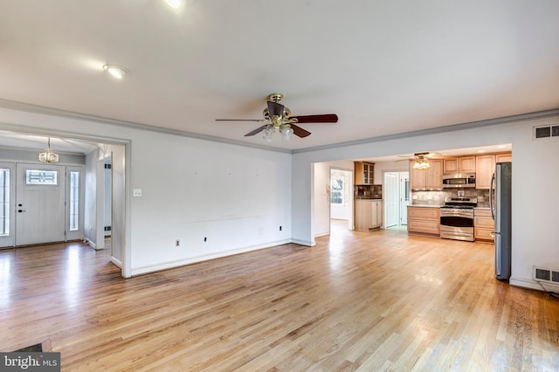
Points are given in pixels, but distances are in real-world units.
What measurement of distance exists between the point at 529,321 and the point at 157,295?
4.28 meters

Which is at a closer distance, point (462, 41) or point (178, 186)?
point (462, 41)

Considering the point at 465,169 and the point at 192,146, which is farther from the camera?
the point at 465,169

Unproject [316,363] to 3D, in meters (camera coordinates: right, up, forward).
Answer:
(0.30, -1.42, 2.08)

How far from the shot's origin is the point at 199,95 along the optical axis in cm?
299

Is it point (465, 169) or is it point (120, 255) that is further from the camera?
point (465, 169)

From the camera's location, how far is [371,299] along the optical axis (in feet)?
10.9

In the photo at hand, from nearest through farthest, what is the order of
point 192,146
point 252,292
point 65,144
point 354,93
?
point 354,93, point 252,292, point 192,146, point 65,144

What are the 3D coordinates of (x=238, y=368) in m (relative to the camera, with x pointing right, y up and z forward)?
(-0.31, -1.42, 2.02)

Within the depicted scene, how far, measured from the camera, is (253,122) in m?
4.07

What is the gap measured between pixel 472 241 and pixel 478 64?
6.23 metres

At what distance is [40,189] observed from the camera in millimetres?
6637

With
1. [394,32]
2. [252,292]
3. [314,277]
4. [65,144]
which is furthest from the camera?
[65,144]

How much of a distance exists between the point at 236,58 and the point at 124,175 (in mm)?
3091

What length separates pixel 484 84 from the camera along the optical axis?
2646mm

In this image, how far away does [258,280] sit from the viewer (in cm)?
400

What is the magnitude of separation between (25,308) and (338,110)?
450cm

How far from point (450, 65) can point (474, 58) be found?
0.56 ft

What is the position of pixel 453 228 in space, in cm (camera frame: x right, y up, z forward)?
(476, -116, 712)

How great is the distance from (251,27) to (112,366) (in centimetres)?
273

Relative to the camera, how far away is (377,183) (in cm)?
924

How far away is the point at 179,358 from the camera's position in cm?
214

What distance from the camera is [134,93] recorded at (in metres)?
2.92
